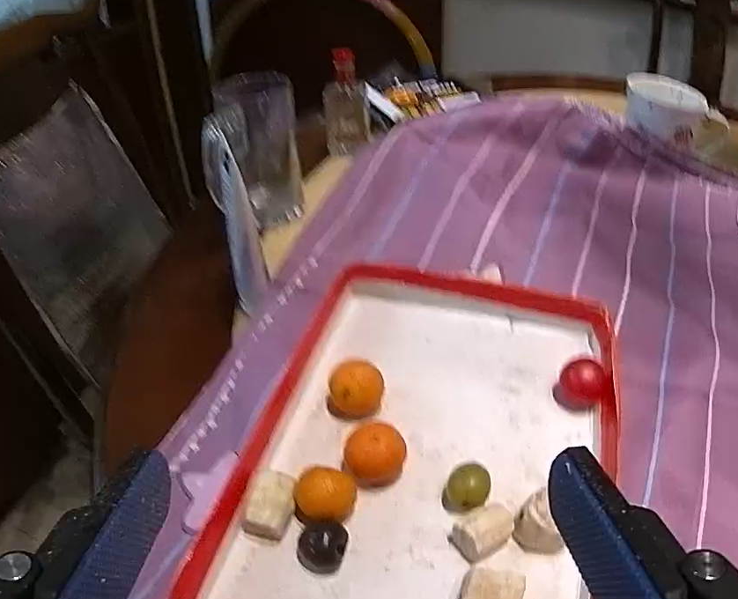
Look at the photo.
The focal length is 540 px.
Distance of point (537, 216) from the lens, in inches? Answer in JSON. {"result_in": 18.6}
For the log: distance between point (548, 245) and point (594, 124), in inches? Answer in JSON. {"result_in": 7.6}
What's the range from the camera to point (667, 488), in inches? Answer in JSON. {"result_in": 11.2}
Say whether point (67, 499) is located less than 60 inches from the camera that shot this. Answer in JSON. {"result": true}
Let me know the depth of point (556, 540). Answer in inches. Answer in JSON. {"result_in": 10.0}
